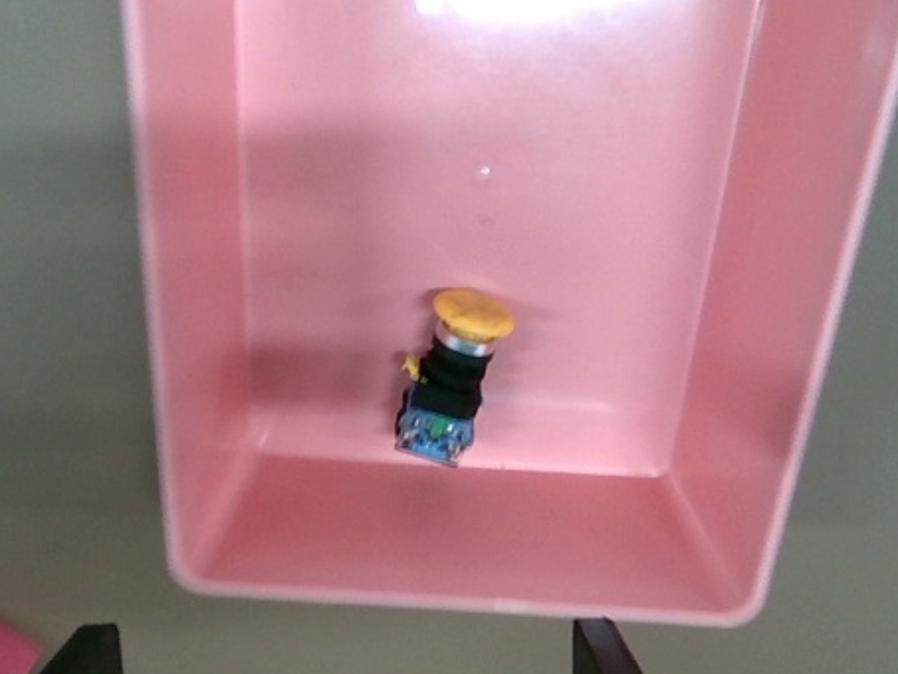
Give me the in-plane correction for aiming the gripper at the pink bin at pixel 595,102. (Unit: millimetres) The end effector points straight at the pink bin at pixel 595,102 after shifting 98 mm right and 148 mm up.
How far forward is the pink bin at pixel 595,102, measured from the fingertips along where the gripper points? (Unit: millimetres) The remaining forward travel before the fingers are even with the pink bin at pixel 595,102 is 185 mm.
